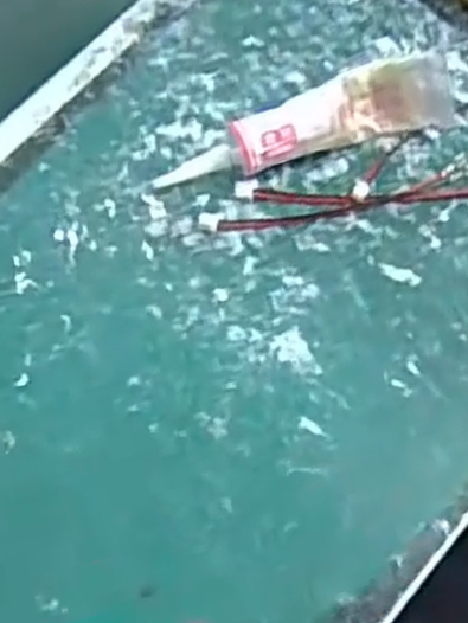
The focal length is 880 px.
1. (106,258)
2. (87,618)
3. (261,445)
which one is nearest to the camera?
(87,618)

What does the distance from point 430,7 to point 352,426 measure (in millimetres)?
242

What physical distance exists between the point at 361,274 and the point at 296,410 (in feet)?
0.24

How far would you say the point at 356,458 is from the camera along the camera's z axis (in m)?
0.37

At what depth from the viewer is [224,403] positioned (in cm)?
38.3

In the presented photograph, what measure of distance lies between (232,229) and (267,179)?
3.2cm

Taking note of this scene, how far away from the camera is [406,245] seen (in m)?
0.42

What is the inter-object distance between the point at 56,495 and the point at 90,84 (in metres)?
0.21

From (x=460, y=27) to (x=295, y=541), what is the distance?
289 millimetres

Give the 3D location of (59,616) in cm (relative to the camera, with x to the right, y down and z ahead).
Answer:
(-7.0, 12.2, 34.1)

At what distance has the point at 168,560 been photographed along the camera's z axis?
13.83 inches

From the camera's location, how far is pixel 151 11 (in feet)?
1.58

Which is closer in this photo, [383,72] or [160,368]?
[160,368]

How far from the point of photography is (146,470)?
36.9 cm

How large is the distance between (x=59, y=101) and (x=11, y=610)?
0.25 m

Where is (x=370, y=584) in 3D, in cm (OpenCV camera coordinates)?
(5.6, 11.1, 35.1)

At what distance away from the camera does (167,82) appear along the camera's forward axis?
460 mm

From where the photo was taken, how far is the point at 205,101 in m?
0.46

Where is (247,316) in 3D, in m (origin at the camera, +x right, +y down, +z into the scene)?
(0.006, 0.003, 0.403)

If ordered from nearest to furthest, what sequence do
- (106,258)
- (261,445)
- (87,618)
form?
(87,618) → (261,445) → (106,258)

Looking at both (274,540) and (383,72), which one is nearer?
(274,540)

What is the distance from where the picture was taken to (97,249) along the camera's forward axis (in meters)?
0.41

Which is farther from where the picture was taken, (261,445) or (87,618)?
(261,445)
